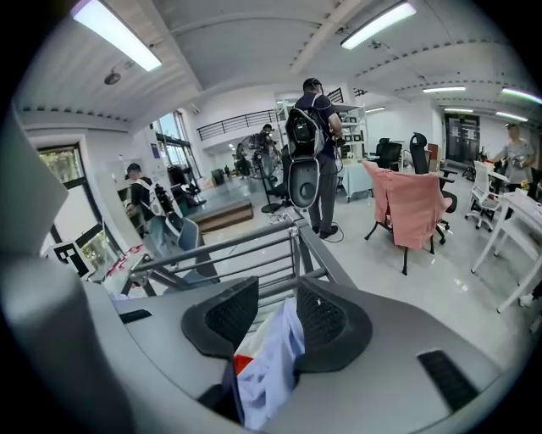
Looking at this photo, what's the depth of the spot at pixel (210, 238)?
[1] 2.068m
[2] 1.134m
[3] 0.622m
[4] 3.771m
[1]
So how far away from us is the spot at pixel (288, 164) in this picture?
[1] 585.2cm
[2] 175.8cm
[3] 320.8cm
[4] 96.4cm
[2]
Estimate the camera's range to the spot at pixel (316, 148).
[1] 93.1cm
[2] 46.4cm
[1]
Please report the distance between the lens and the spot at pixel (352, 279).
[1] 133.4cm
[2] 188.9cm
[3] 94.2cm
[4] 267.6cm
[3]
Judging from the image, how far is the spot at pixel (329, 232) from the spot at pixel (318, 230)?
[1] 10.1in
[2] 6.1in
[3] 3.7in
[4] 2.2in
[2]
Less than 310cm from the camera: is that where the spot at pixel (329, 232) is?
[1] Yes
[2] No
[1]
